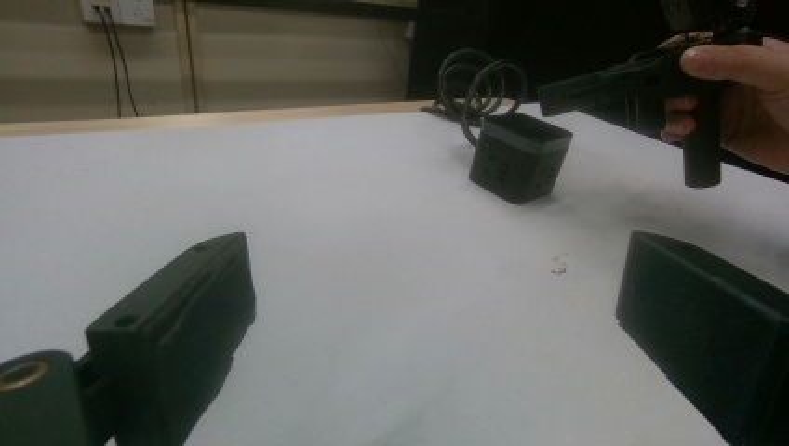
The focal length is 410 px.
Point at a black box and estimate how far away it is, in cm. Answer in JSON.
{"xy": [518, 157], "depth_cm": 31.8}
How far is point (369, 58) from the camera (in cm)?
161.5
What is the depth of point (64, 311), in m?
0.178
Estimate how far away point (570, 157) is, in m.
0.457
